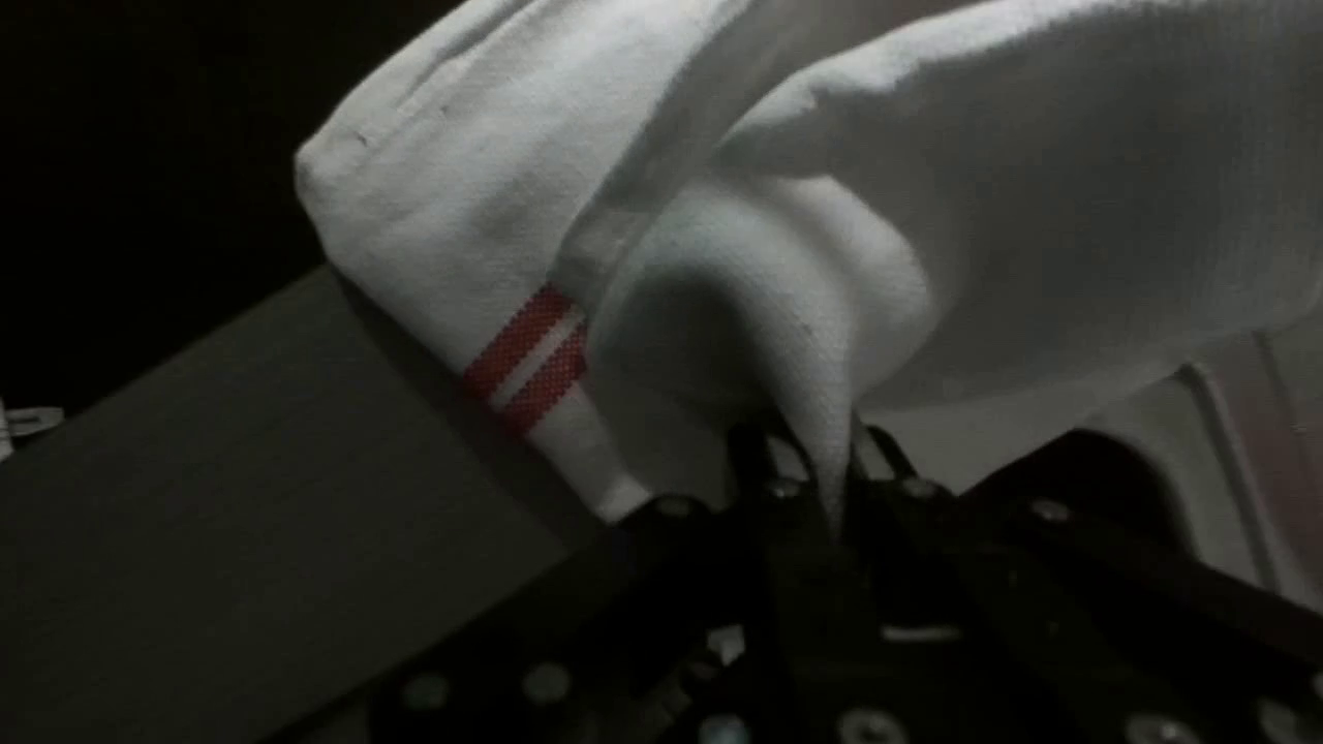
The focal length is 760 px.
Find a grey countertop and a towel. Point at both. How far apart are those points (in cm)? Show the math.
Grey countertop: at (257, 538), depth: about 21.6 cm
Towel: at (475, 197), depth: about 17.8 cm
Offset in the image plane: about 11.4 cm
Depth offset = 21.6 - 17.8 = 3.8 cm
Straight-line distance = sqrt(offset in the image plane^2 + depth offset^2) = sqrt(11.4^2 + 3.8^2) = 12.0 cm
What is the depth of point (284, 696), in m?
0.235
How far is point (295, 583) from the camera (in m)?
0.222
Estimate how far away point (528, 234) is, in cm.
17.8
